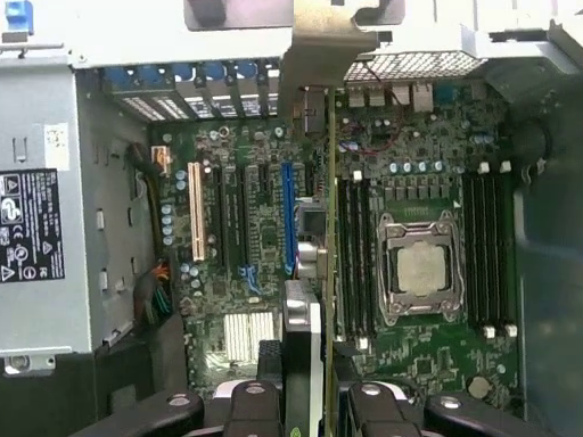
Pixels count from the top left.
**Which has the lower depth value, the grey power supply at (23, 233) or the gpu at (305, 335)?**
gpu

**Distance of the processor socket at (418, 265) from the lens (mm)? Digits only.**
405

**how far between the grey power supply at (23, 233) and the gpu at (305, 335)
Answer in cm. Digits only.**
20.1

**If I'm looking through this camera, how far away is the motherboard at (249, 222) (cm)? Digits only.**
40.3

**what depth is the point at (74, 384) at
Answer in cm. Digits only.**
25.5

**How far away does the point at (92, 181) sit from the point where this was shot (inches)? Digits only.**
10.7

